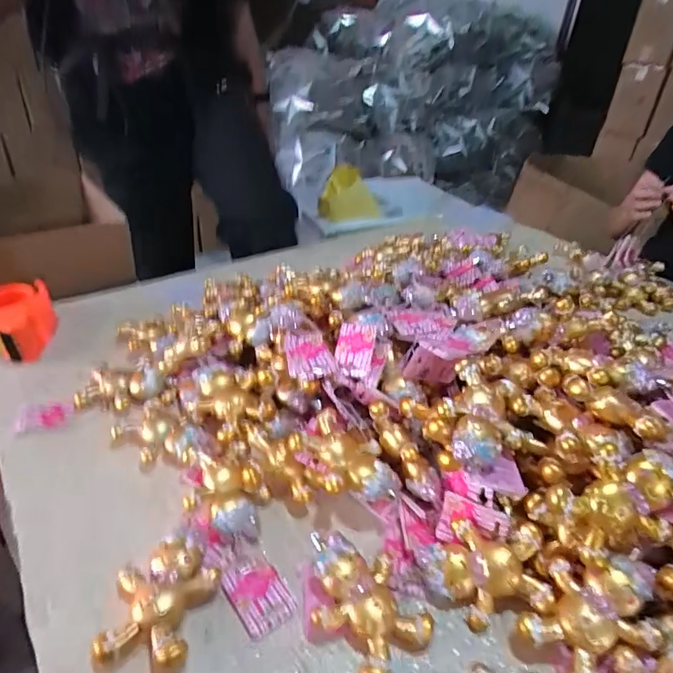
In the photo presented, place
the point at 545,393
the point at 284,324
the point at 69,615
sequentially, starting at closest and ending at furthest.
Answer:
the point at 69,615
the point at 545,393
the point at 284,324

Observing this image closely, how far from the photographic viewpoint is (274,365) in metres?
0.559

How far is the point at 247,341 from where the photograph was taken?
0.615 meters

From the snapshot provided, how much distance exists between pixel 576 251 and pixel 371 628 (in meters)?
0.965

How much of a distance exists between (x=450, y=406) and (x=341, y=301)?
0.195 m

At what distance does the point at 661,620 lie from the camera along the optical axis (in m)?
0.364

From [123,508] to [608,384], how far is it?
499 mm

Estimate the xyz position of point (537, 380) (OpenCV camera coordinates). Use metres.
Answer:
(0.209, 0.046, 0.489)

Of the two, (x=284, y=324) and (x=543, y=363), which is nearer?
(x=543, y=363)

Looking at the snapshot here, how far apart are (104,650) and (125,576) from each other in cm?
5.9

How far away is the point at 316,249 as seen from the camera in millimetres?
1073

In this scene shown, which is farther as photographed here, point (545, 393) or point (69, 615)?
point (545, 393)

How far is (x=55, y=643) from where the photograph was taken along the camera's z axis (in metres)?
0.381

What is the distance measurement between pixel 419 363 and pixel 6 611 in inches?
45.61

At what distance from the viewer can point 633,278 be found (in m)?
0.915

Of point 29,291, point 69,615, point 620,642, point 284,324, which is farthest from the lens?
point 29,291

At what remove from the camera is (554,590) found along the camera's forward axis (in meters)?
0.391

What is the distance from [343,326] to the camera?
544 millimetres

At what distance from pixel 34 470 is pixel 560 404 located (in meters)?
0.560

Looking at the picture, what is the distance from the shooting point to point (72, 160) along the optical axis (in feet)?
3.956

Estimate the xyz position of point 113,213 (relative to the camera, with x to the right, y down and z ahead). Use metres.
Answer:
(-0.561, -0.310, 1.184)

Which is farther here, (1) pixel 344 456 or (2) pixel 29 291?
(2) pixel 29 291

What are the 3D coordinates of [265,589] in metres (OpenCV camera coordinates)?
(-0.062, 0.220, 0.408)
